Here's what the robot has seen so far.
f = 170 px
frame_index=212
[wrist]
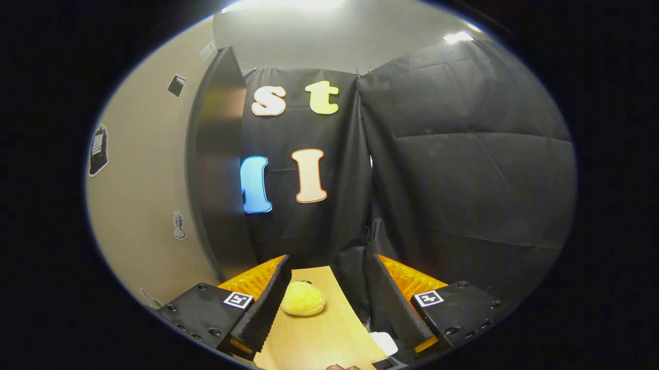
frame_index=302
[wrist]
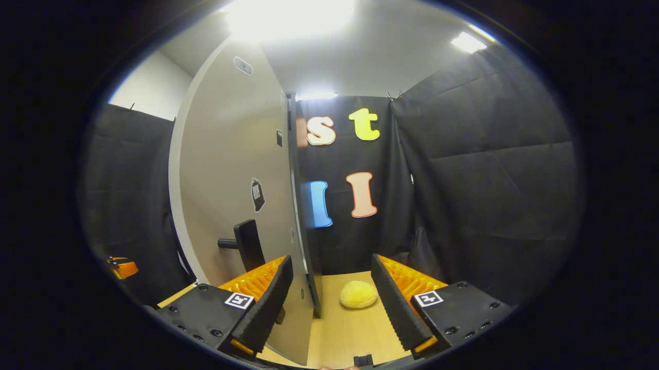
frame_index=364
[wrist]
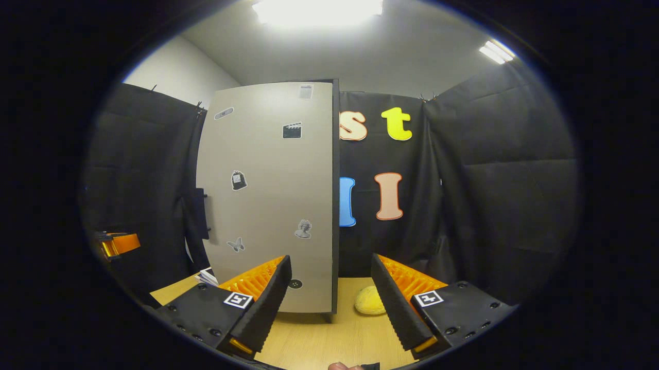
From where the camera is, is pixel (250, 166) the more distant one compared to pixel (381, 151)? Nope.
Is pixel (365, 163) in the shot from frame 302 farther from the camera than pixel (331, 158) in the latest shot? Yep.
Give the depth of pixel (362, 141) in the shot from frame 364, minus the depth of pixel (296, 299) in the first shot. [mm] 563 millimetres.
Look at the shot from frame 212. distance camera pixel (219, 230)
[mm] Approx. 293 millimetres.
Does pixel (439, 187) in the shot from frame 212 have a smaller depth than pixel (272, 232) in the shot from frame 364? Nope.
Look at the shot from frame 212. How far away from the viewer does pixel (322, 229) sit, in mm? Approx. 881 millimetres.
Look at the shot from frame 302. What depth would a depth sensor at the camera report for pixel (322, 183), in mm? Approx. 955 millimetres.
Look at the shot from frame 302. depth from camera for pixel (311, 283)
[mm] Approx. 420 millimetres.
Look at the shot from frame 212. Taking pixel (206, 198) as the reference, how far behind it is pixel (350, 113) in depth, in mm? Approx. 629 millimetres.
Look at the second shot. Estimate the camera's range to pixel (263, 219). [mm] Approx. 246 millimetres.
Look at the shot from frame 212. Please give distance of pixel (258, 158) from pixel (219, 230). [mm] Approx. 514 millimetres.
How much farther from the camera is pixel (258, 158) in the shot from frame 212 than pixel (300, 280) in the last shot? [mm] 310 millimetres.
